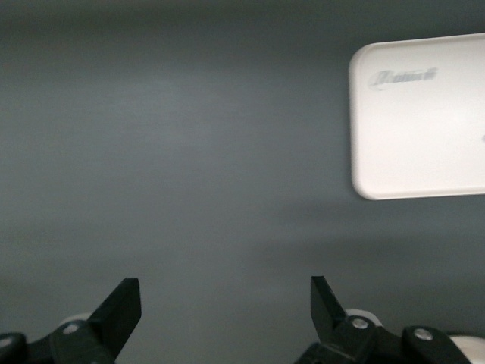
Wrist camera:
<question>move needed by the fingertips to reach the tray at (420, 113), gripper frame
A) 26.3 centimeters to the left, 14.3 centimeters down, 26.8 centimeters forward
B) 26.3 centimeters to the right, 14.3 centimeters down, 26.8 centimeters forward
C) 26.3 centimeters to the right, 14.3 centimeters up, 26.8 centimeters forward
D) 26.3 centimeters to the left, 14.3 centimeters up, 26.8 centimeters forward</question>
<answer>C) 26.3 centimeters to the right, 14.3 centimeters up, 26.8 centimeters forward</answer>
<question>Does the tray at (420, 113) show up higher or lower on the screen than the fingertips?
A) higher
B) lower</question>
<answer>A) higher</answer>
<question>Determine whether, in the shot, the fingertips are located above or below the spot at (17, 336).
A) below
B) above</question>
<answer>B) above</answer>
